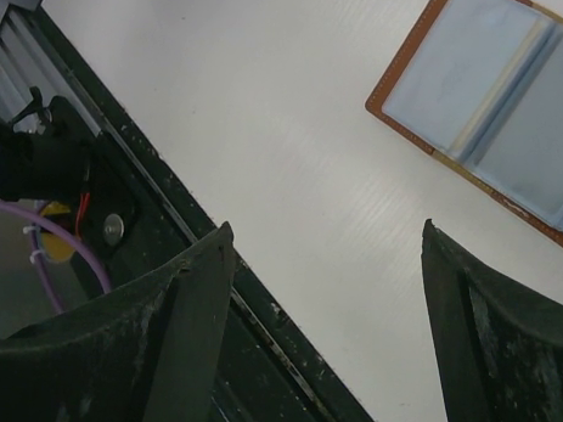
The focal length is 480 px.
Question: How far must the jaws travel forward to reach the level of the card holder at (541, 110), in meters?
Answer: about 0.109 meters

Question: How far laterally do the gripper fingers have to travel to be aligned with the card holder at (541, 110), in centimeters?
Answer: right: 11.2 centimeters

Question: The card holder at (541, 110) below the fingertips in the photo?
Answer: no

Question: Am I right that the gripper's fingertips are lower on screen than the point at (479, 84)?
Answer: yes

